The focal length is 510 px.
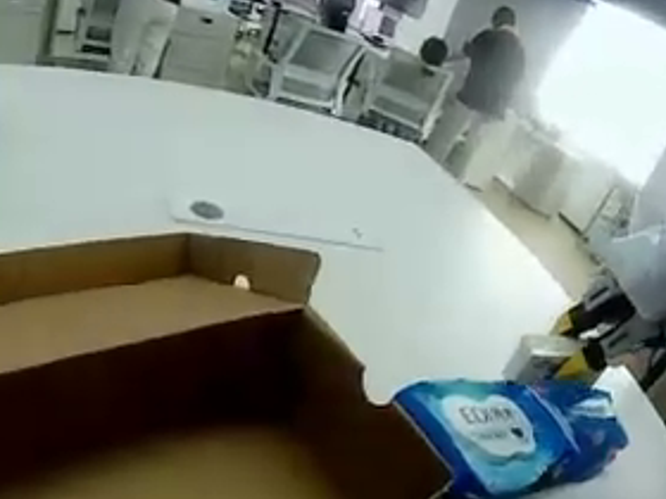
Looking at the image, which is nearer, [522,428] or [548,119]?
[522,428]

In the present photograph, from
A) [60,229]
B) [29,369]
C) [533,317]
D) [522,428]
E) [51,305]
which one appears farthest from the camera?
[533,317]

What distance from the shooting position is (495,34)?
9.663 feet

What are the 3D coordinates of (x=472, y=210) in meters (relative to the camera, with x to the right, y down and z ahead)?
(0.296, -0.088, 1.034)

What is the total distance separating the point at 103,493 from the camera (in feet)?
0.811

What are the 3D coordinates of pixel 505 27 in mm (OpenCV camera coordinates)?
(1213, -1504, 3011)

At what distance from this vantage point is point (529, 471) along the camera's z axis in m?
0.367

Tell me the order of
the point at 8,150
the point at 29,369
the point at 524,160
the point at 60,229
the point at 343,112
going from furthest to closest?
1. the point at 524,160
2. the point at 343,112
3. the point at 8,150
4. the point at 60,229
5. the point at 29,369

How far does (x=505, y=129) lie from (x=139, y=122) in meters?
3.401

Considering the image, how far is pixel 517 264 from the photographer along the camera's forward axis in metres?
0.881

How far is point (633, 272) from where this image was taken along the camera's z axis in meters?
0.392

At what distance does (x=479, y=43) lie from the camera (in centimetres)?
299.9

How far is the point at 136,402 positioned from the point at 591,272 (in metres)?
4.045

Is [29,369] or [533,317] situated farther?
[533,317]

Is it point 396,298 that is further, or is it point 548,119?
point 548,119

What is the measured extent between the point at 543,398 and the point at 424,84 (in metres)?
2.832

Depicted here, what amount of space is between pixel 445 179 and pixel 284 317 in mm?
906

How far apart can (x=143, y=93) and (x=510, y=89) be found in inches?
110.74

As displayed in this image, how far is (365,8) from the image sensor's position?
335.4cm

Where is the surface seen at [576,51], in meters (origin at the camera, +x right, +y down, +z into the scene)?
(2.493, -2.017, 4.302)

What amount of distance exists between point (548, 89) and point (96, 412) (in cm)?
514.9

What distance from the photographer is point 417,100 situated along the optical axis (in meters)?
3.112

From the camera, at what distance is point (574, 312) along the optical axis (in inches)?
19.34
